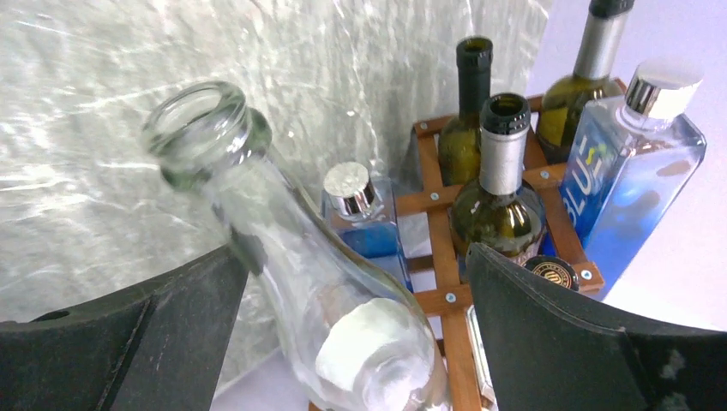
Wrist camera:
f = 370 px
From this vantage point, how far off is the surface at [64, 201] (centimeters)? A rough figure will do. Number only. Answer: 21
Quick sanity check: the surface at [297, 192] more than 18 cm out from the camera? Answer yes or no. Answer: no
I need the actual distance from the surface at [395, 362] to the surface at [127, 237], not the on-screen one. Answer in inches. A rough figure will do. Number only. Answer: 7
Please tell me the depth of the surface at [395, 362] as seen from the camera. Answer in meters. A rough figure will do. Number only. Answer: 0.19
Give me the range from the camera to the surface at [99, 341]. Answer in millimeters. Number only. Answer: 69
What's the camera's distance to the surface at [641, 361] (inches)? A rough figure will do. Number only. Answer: 2
